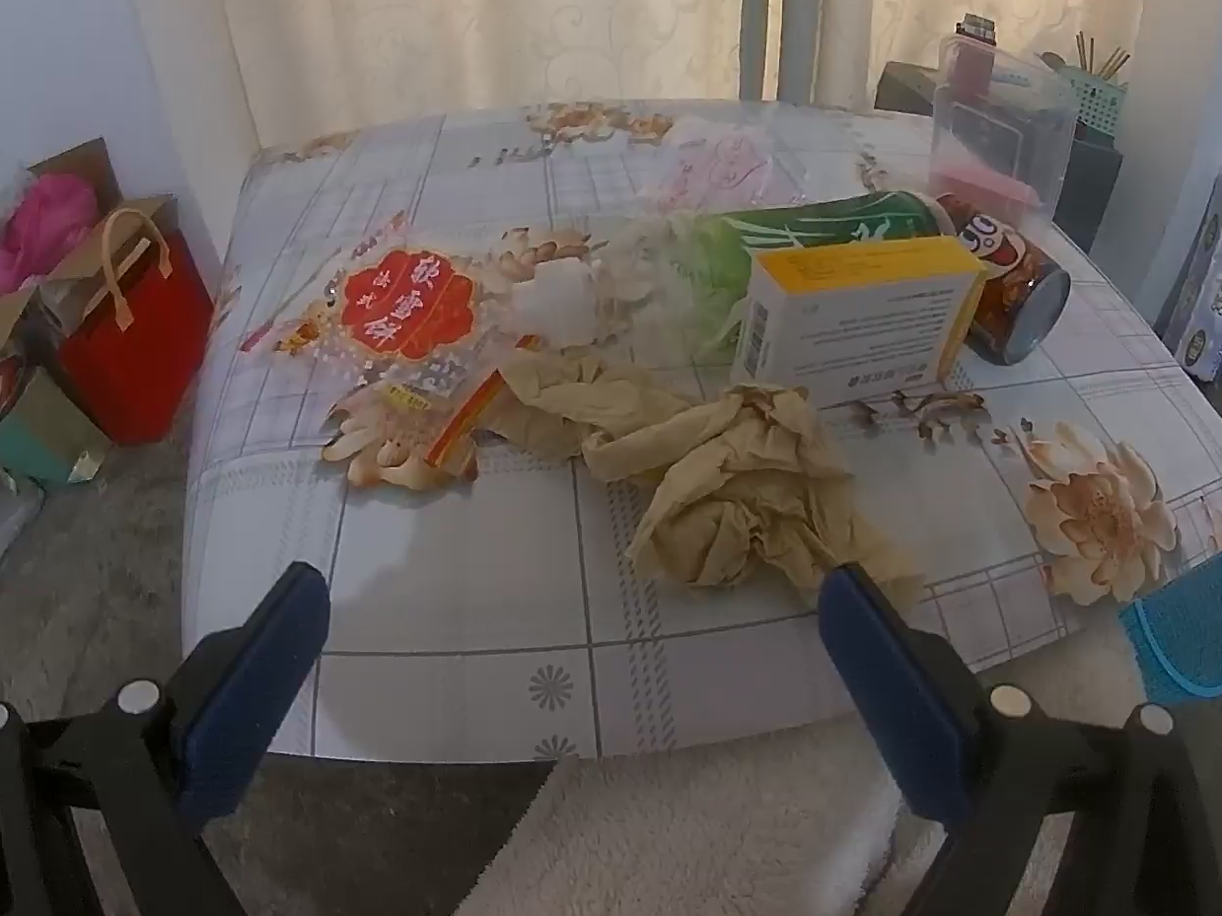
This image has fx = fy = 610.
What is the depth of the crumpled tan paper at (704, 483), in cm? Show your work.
True span ~ 6.6 cm
Edges: (687, 582), (720, 398)
Span in the image = sqrt((720 - 687)**2 + (582 - 398)**2) = 187 px
Distance = focal length * true span / span in the image = 610 * 6.6 / 187 = 21.5 cm
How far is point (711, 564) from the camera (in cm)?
19.6
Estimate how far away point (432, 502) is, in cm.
23.7
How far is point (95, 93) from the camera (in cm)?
80.4
